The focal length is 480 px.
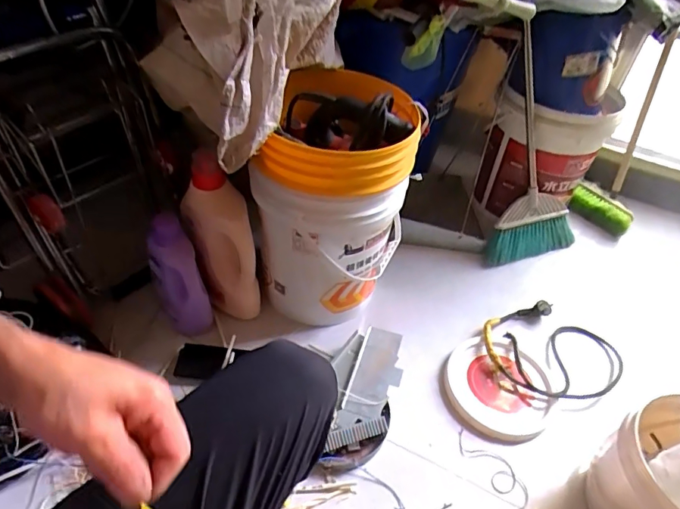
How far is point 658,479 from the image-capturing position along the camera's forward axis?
693mm

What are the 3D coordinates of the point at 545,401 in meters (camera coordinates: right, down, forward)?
(0.415, 0.298, 0.969)

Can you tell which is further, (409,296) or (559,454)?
(409,296)

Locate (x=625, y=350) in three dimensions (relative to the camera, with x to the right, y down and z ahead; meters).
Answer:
(0.897, 0.303, 1.511)

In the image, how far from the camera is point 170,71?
70.7 centimetres

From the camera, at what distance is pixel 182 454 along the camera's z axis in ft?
1.069

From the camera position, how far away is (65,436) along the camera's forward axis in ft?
0.950

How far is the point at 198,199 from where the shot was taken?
2.945 ft

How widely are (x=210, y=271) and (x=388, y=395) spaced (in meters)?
0.436

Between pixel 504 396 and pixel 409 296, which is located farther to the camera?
pixel 409 296

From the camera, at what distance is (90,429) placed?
287 mm

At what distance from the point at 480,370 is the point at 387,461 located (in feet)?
0.950

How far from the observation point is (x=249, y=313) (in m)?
1.050

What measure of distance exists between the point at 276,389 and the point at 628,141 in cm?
140.3

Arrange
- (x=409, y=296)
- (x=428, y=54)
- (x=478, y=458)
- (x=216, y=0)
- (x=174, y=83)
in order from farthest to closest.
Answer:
(x=409, y=296), (x=428, y=54), (x=478, y=458), (x=174, y=83), (x=216, y=0)

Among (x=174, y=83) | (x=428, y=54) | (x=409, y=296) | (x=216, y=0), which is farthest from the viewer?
(x=409, y=296)

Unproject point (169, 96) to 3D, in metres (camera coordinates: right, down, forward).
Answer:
(-0.268, -0.248, 0.751)

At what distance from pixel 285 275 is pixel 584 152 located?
2.622 ft

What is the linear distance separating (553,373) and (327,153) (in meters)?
0.740

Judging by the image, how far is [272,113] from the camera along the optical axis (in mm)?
726

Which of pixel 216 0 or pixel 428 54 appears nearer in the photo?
pixel 216 0

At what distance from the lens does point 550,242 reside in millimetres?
1327

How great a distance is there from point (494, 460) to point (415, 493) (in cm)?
16.7
